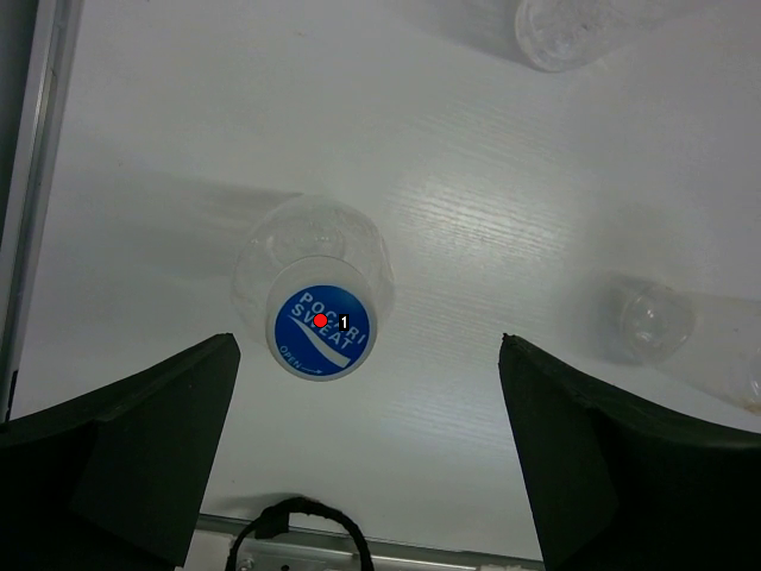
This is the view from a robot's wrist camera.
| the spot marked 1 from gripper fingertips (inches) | 1.3 |
